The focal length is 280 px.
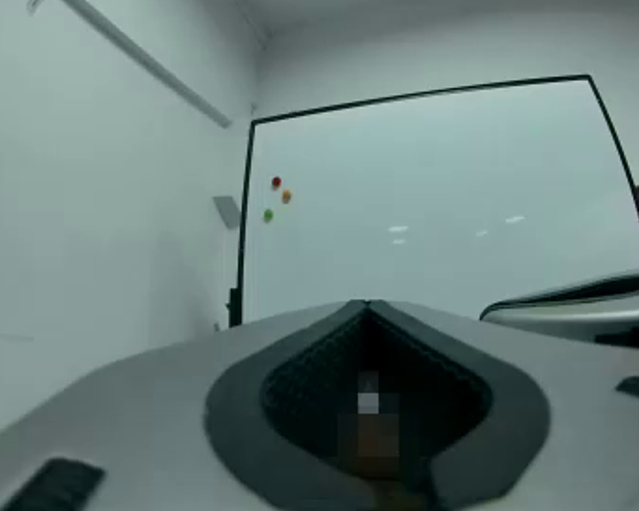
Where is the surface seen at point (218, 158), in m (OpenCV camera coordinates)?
(-0.632, -0.562, 1.632)

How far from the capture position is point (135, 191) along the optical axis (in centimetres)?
115.7

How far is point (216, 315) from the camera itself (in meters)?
1.620

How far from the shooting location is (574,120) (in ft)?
1.805

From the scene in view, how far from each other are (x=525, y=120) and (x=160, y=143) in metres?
1.535

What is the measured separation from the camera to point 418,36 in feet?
4.507

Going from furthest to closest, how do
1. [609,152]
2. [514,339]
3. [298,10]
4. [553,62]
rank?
[298,10] → [553,62] → [609,152] → [514,339]

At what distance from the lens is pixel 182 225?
1.416 meters

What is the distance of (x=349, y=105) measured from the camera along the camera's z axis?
0.801 meters

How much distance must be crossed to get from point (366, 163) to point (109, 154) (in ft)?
3.467

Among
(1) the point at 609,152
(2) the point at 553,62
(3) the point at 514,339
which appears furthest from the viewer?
(2) the point at 553,62

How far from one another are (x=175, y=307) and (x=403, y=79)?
5.773ft

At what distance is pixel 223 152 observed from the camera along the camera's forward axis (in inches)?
65.70

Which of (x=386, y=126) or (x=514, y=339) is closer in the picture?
(x=514, y=339)

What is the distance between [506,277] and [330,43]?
1.894m

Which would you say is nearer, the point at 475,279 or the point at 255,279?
the point at 475,279

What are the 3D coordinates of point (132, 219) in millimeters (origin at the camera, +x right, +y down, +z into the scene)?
(-814, -111, 1153)

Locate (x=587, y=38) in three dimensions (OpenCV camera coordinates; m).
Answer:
(1.684, -1.245, 0.923)

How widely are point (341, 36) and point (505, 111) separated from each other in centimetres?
155.1

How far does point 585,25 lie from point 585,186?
5.404ft

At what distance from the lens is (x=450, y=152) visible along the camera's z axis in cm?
68.5

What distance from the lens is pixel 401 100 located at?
0.741m

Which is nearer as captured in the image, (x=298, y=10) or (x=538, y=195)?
(x=538, y=195)
